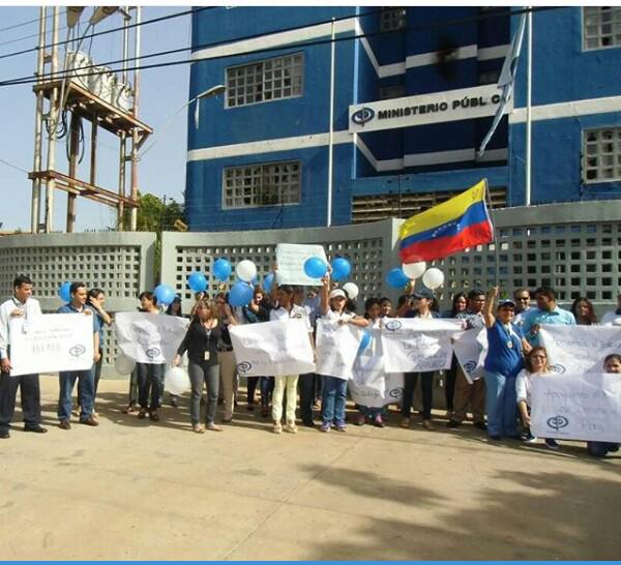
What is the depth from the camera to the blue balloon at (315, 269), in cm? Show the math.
Edge pixels: (303, 267), (328, 267)
Physical size across the line of sight ~ 30.3 cm
Size in pixels = 328 - 303 = 25 px
Focal length ~ 540 px
Distance = focal length * physical size / size in pixels = 540 * 30.3 / 25 = 654.5 cm
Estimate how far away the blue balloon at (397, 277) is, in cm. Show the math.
Edge pixels: (386, 279), (408, 279)
Physical size across the line of sight ~ 32.4 cm
Size in pixels = 408 - 386 = 22 px
Distance = focal length * physical size / size in pixels = 540 * 32.4 / 22 = 795.3 cm
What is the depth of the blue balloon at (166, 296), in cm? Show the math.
Edge pixels: (154, 294), (176, 294)
Physical size across the line of sight ~ 30.3 cm
Size in pixels = 176 - 154 = 22 px
Distance = focal length * physical size / size in pixels = 540 * 30.3 / 22 = 743.7 cm
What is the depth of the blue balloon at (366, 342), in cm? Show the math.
Edge pixels: (368, 330), (361, 352)
Physical size across the line of sight ~ 27.0 cm
Size in pixels = sqrt((368 - 361)**2 + (352 - 330)**2) = 23 px
Distance = focal length * physical size / size in pixels = 540 * 27.0 / 23 = 633.9 cm
